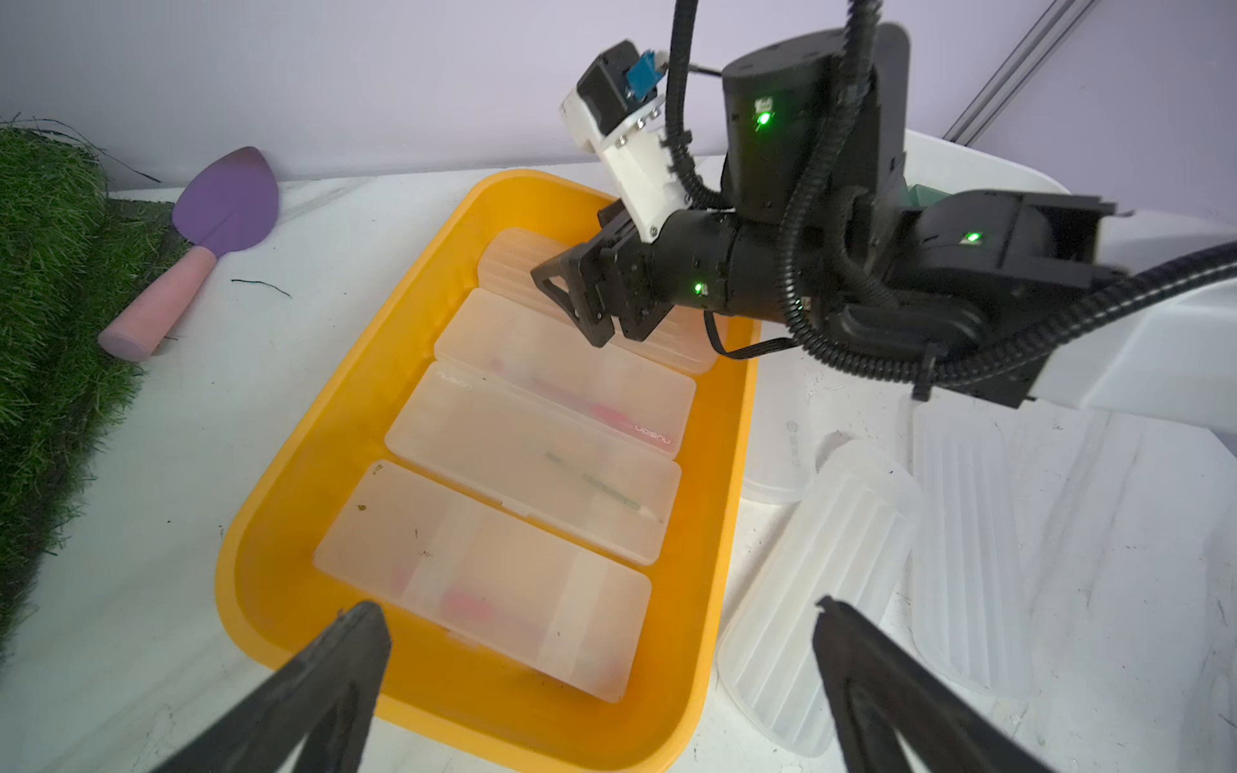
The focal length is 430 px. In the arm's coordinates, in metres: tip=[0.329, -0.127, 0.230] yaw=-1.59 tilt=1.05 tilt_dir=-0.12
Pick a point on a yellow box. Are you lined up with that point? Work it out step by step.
Yellow box: pixel (335, 429)
Where the gripper would land, going straight down: (556, 659)
Gap right in the image ≈ -0.141 m
Gap up in the image ≈ 0.108 m
Image right, in the arm's axes = (cos(yaw), sin(yaw)) = (cos(-1.59), sin(-1.59)) = (-0.019, -1.000)
Image up, in the arm's axes = (-sin(yaw), cos(yaw)) = (1.000, -0.019)
Move = gap right × image right + gap up × image up = -0.141 × (-0.019, -1.000) + 0.108 × (1.000, -0.019) = (0.111, 0.139) m
Target = tip + move = (0.329, -0.127) + (0.111, 0.139) = (0.440, 0.012) m
Distance to move = √(0.111² + 0.139²) = 0.178 m
Lined up (within 0.02 m)? 0.178 ≥ 0.02, so no
